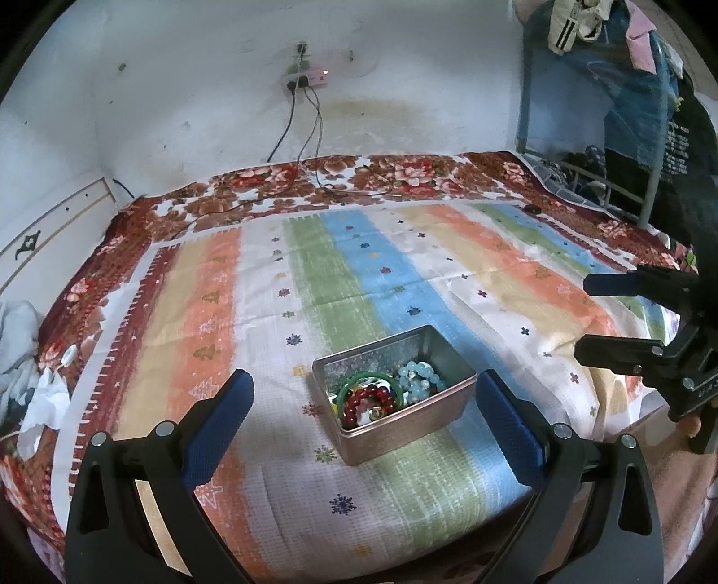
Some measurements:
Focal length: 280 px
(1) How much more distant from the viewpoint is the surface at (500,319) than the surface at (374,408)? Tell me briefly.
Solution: 12.0 cm more distance.
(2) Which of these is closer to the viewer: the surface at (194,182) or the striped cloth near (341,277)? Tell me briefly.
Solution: The striped cloth near (341,277) sits closer.
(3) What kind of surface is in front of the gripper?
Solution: A cloth-covered, bed-like surface
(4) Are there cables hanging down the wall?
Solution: Yes, there are
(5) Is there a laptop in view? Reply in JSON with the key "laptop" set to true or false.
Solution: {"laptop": false}
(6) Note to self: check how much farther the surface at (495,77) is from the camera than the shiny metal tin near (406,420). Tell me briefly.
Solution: Just about 76.2 cm.
